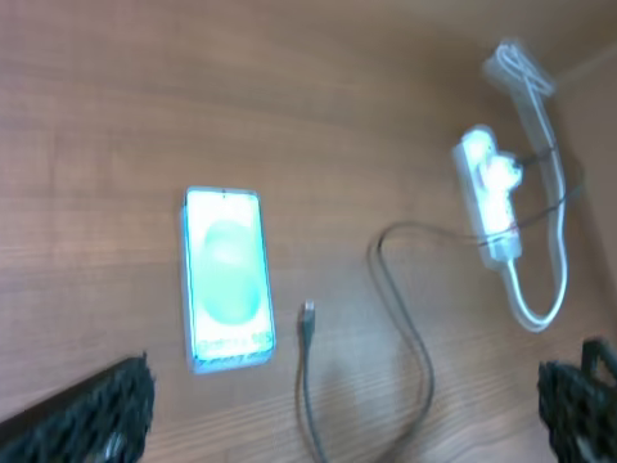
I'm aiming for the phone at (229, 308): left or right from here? left
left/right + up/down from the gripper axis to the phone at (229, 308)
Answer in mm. 107 mm to the left, then 143 mm down
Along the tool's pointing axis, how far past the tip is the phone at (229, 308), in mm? 222 mm
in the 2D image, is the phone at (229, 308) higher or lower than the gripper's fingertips higher
